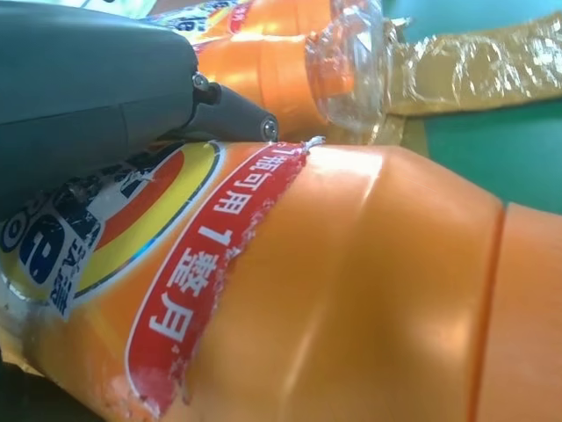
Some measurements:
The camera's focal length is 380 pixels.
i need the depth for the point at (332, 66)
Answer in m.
Roughly 0.180 meters from the viewpoint.

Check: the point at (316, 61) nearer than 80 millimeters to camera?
no

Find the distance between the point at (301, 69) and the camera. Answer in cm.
Close to 18.1 centimeters.

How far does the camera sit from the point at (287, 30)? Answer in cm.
Approximately 24.7 centimeters.

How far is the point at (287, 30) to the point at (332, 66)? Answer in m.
Approximately 0.086 meters.

